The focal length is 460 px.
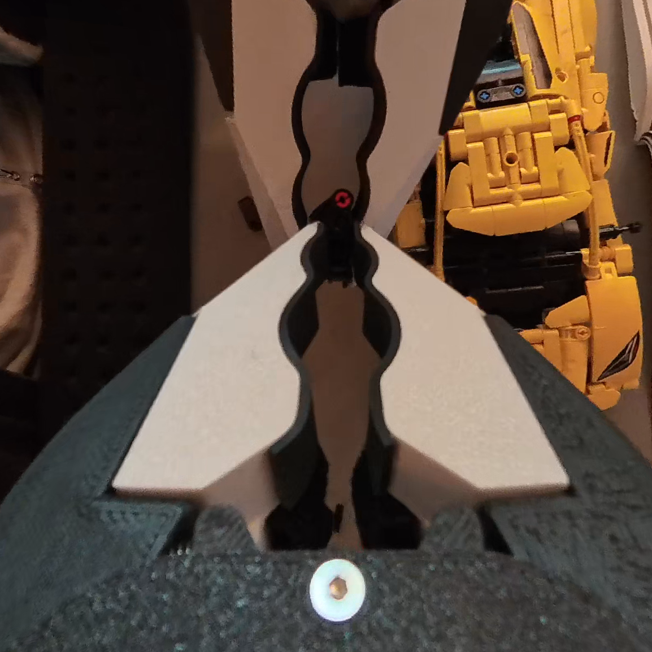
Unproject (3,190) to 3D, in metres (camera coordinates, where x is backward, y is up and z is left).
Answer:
(-0.316, 0.097, 0.223)

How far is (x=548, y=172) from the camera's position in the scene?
0.673 feet

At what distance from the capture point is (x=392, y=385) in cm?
8.1

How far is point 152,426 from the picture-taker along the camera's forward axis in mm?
76

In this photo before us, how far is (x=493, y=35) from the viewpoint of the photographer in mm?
123

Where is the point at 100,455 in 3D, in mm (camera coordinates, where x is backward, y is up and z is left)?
(-72, -18, 34)

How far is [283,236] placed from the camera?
15.5 centimetres

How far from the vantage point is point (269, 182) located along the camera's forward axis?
0.144 meters

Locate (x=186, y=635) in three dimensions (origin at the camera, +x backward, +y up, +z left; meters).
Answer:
(-0.051, -0.031, 0.014)

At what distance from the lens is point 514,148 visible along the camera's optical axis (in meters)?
0.208

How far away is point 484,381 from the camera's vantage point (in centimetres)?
8.1

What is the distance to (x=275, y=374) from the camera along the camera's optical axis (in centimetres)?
8.4
